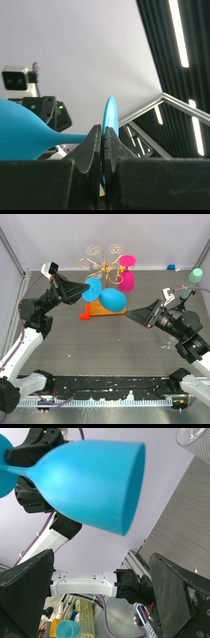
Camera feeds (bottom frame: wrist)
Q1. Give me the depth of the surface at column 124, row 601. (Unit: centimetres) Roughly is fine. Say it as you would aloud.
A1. seventy-seven centimetres

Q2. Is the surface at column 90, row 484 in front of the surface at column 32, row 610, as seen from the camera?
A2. no

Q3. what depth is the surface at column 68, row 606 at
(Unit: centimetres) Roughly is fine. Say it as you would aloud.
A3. one hundred twelve centimetres

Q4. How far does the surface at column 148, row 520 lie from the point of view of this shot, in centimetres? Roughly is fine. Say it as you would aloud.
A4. eighty-six centimetres

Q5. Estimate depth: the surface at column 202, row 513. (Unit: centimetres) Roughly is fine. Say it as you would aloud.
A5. fifty-eight centimetres

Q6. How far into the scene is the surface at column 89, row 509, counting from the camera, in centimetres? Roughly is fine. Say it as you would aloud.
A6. fourteen centimetres

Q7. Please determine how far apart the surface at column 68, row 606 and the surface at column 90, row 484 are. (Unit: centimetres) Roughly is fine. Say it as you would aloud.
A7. one hundred eleven centimetres

